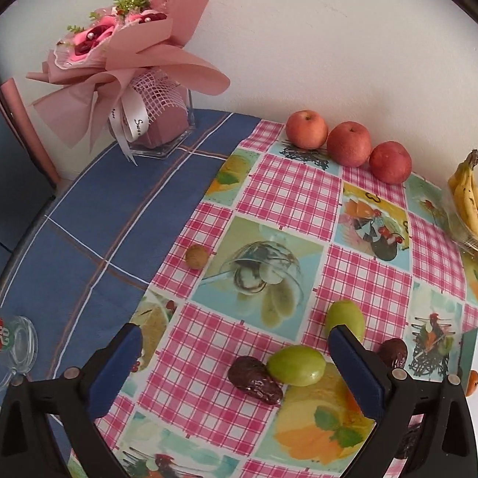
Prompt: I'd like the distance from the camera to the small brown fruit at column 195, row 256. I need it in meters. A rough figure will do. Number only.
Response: 0.23

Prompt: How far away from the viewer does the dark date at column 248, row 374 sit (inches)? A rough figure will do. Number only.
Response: 6

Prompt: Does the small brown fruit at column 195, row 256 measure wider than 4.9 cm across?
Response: no

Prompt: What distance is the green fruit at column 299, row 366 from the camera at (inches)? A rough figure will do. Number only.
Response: 6

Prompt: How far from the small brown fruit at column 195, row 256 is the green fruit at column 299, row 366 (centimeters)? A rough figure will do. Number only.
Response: 14

